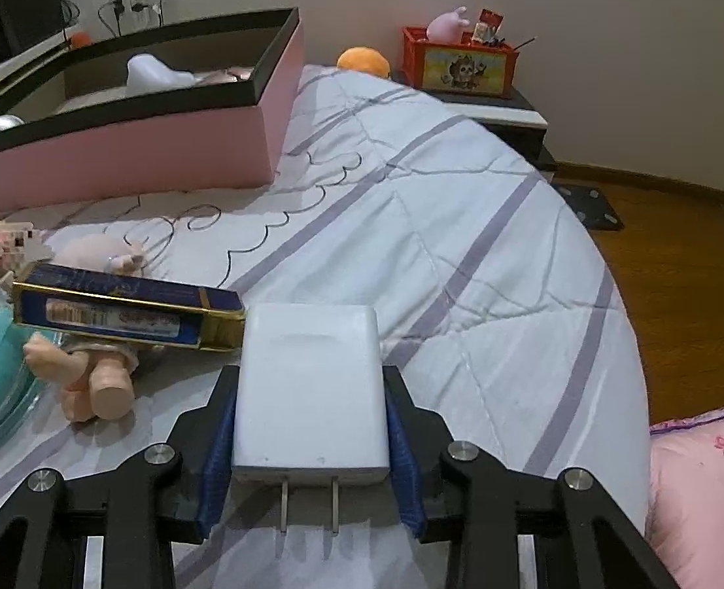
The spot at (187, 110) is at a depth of 16 centimeters.
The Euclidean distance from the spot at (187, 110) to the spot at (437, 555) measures 20 centimeters.
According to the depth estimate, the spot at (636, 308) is 106 centimeters from the camera.
